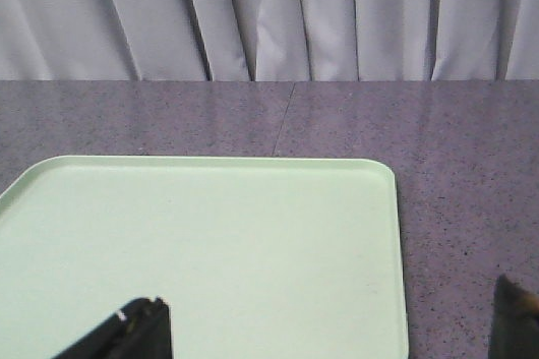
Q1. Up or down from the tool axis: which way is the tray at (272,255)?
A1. Down

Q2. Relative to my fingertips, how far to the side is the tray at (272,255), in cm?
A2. 4.2 cm left

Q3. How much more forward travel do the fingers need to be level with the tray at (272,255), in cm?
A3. Roughly 27.1 cm

